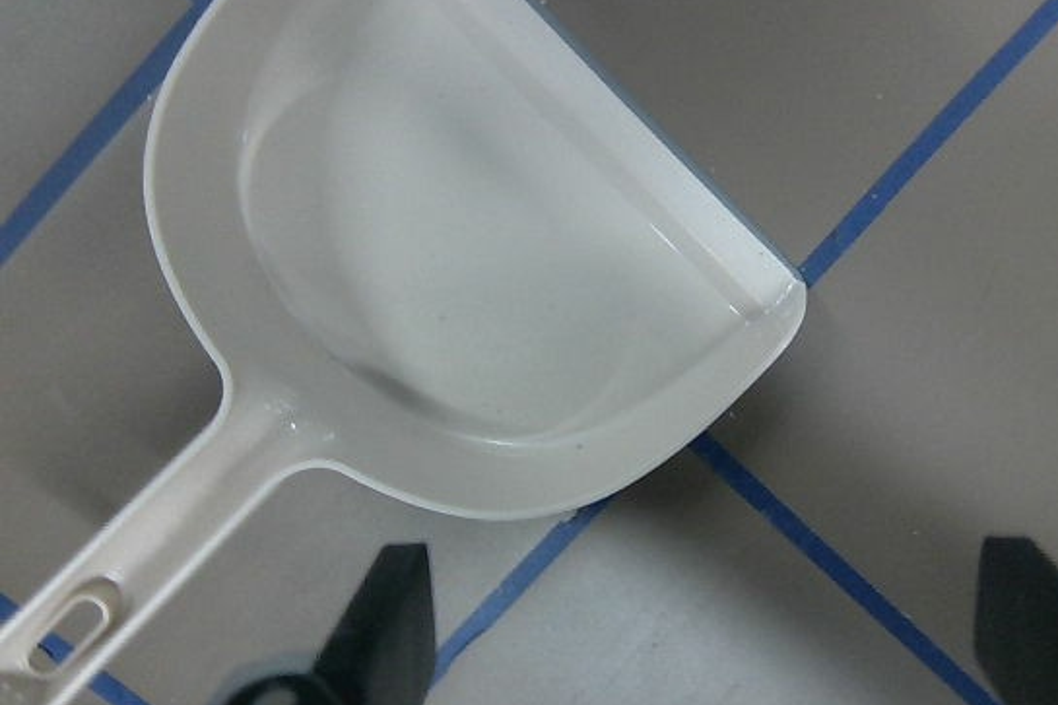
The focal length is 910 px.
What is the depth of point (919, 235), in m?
0.373
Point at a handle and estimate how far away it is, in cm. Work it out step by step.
Pixel: (257, 441)
Opposite edges: (107, 527), (172, 593)
Size in the image = sqrt((172 - 107)^2 + (593 - 527)^2) = 93 px
Physical size ≈ 2.9 cm
Distance from the camera = focal length * physical size / size in the image = 910 * 2.9 / 93 = 28.4 cm
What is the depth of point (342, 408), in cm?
33.4
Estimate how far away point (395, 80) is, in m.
0.342
